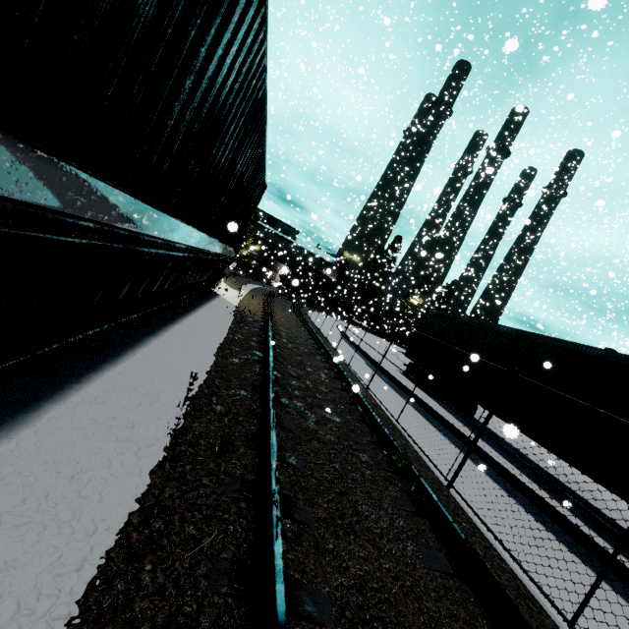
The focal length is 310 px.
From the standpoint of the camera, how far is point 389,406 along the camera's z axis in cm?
859

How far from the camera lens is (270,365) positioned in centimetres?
541

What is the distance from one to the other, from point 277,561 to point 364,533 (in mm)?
1300

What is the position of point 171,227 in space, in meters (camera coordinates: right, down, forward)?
(-1.53, -0.93, 3.36)

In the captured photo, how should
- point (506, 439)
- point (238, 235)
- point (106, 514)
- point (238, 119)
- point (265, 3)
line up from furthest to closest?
1. point (506, 439)
2. point (238, 235)
3. point (238, 119)
4. point (265, 3)
5. point (106, 514)

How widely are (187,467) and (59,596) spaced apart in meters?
1.13

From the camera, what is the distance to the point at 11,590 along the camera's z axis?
4.42 feet

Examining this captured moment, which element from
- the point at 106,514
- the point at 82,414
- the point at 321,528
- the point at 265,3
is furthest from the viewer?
the point at 265,3

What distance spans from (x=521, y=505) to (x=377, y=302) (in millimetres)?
60828

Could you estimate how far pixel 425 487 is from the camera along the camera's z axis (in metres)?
3.81

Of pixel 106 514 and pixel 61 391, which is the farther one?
pixel 61 391

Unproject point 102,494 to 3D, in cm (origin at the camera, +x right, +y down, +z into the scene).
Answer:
(-132, 113, 196)

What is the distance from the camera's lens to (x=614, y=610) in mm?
4723

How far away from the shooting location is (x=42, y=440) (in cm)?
202

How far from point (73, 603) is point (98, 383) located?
5.89 feet

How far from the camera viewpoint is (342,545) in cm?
253

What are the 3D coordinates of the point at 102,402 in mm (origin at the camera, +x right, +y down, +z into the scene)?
(-1782, 740, 2646)

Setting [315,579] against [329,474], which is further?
[329,474]

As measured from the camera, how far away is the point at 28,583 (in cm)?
140

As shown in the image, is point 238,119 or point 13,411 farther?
point 238,119

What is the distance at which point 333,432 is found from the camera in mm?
4598

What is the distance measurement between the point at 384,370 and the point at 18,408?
13795mm

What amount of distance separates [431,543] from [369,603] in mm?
1348
